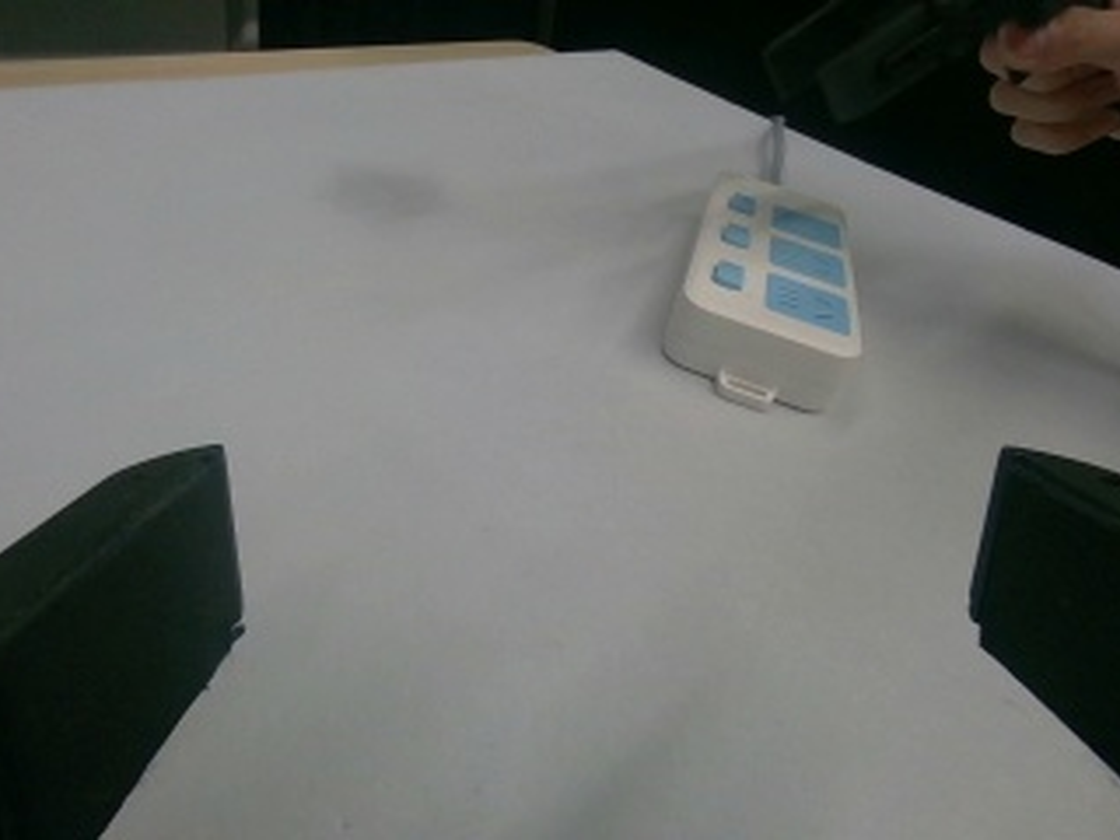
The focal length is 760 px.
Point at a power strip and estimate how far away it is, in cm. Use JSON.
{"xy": [764, 309], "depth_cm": 29.3}
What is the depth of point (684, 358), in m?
0.299
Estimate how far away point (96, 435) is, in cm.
21.5
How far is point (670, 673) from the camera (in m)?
0.194
